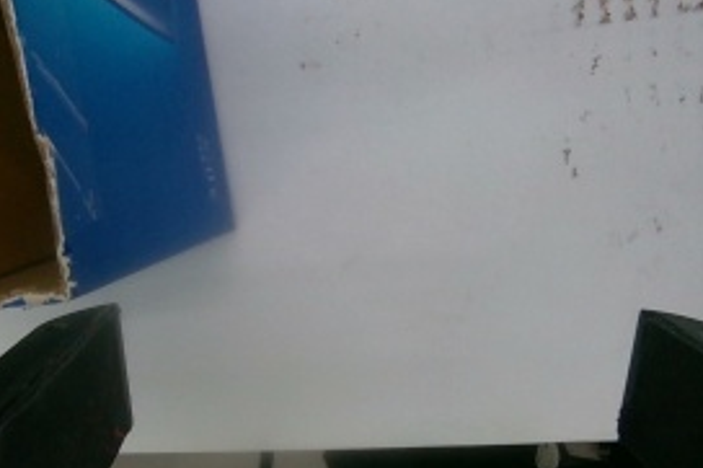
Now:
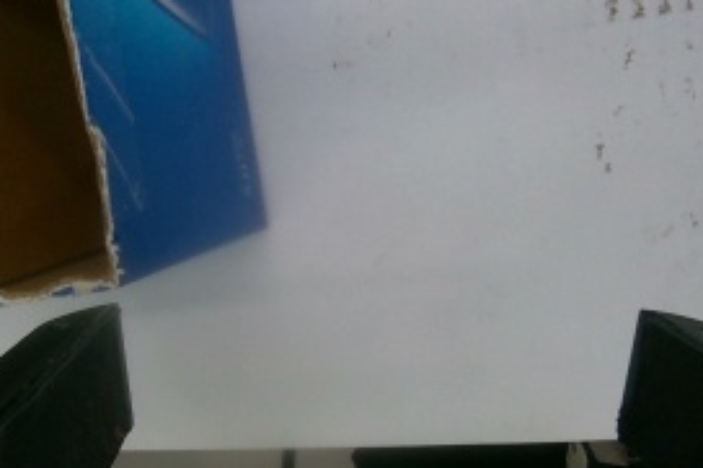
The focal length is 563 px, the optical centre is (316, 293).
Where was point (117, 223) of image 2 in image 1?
[68, 234]
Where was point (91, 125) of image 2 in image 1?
[39, 133]
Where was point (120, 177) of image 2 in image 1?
[71, 186]
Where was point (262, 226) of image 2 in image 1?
[229, 228]
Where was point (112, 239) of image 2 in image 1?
[63, 250]
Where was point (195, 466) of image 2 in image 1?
[171, 462]
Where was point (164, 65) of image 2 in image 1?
[121, 68]
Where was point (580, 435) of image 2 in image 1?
[546, 437]
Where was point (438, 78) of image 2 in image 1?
[406, 81]
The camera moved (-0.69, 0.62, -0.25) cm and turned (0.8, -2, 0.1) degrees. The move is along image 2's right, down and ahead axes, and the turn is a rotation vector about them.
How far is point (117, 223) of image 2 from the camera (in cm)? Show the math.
Match in image 1: (68, 234)
Lens distortion: small
Without the rotation = (68, 234) rotated by (-0.8, 2, -0.1) degrees = (91, 243)
Shift in x = 91 − 117 = -26 px
Pixels from centre = 91 − 316 = -225 px
Depth = (focal length × move right − pixels from centre × move ahead) / shift = (563 × (-0.69) − (-225) × (-0.25)) / (-26) = (-388.47 − 56.25) / (-26) = -444.72 / (-26) = 17.1 cm
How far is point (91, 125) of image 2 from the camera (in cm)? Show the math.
Match in image 1: (39, 133)
Lens distortion: small
Without the rotation = (39, 133) rotated by (-0.8, 2, -0.1) degrees = (64, 144)
Shift in x = 64 − 91 = -27 px
Pixels from centre = 64 − 316 = -252 px
Depth = (focal length × move right − pixels from centre × move ahead) / shift = (563 × (-0.69) − (-252) × (-0.25)) / (-27) = (-388.47 − 63) / (-27) = -451.47 / (-27) = 16.7 cm
